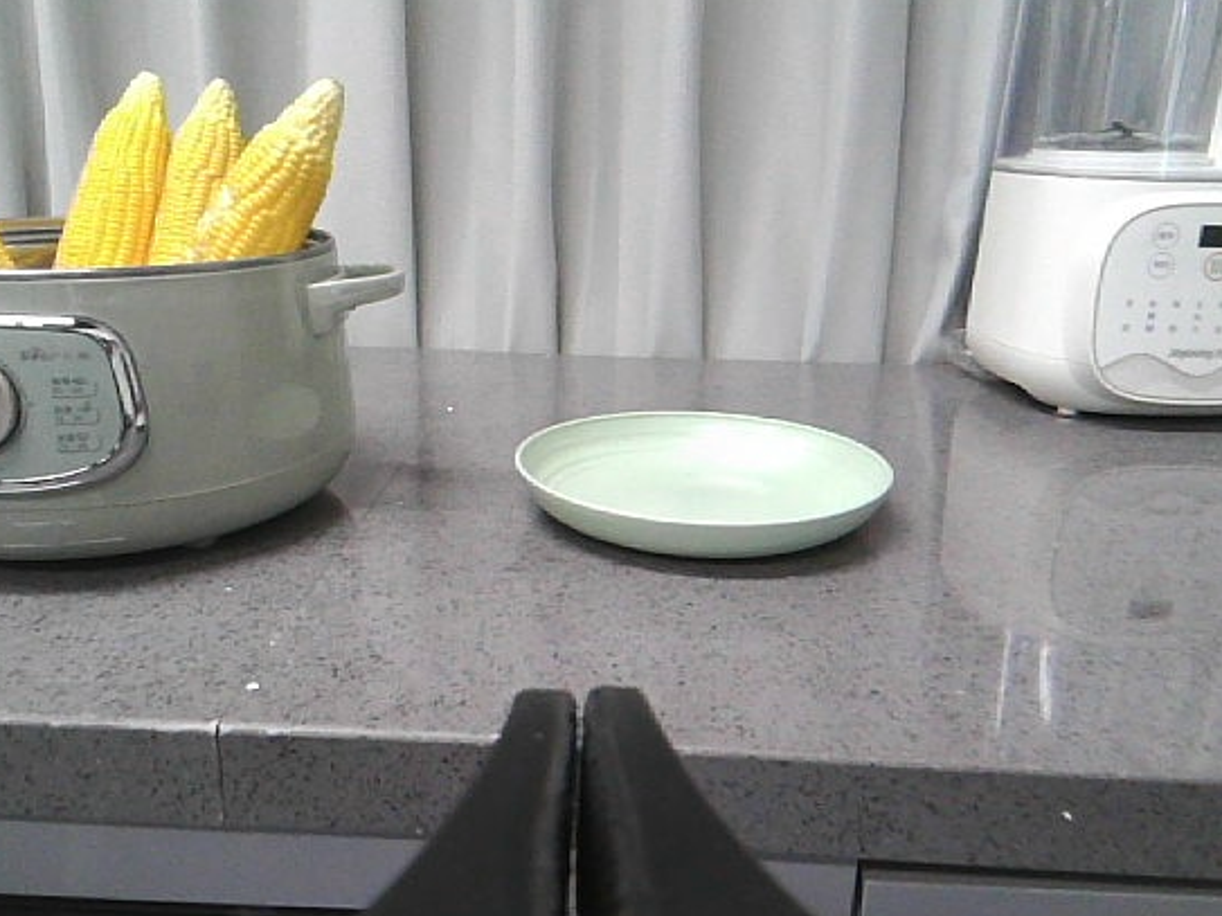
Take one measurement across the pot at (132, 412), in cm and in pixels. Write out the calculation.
True size ~ 12.1 cm
Opposite edges: (132, 268), (132, 550)
Apparent size = 550 - 268 = 282 px
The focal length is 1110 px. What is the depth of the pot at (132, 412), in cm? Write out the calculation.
Distance = focal length * true size / apparent size = 1110 * 12.1 / 282 = 47.6 cm
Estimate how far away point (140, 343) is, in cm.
46.3
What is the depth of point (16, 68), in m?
0.949
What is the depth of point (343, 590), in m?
0.491
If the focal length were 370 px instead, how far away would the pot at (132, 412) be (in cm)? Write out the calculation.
Distance = focal length * true size / apparent size = 370 * 12.1 / 282 = 15.9 cm
